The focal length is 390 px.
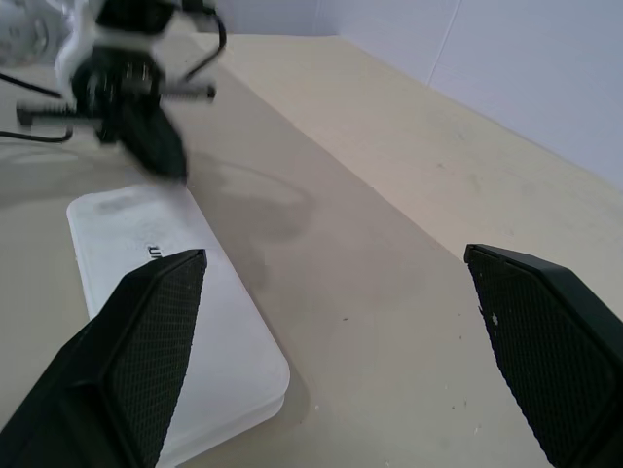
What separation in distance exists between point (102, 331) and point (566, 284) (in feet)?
0.269

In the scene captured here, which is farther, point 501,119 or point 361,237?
point 501,119

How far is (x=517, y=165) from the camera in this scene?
54.3 cm

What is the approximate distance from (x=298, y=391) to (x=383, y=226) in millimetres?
191

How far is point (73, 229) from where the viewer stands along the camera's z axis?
0.903 feet

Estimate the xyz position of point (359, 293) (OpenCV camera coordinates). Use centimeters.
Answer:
(4.1, 4.6, 29.4)

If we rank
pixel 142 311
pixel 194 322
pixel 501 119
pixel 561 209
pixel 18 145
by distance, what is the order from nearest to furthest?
pixel 142 311 < pixel 194 322 < pixel 18 145 < pixel 561 209 < pixel 501 119

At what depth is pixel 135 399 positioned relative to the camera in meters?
0.063

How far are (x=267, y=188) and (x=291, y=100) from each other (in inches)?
9.12

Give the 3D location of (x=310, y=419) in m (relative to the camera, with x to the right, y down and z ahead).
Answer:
(0.002, 0.106, 0.218)

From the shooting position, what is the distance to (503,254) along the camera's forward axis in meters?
0.086

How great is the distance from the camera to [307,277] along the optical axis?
0.296m

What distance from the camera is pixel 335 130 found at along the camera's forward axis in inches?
20.18

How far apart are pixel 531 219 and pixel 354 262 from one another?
0.250 metres

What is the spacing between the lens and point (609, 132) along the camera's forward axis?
548mm

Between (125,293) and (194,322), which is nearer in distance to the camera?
(125,293)

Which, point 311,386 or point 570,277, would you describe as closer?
point 570,277

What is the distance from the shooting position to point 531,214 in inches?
17.60

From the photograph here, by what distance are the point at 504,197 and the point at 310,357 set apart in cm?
34.6

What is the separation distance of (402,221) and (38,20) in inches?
13.35

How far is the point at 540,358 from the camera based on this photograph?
7.1cm

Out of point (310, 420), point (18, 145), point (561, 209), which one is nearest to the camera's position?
point (310, 420)

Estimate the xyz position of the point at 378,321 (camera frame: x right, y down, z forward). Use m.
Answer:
(0.051, 0.063, 0.275)
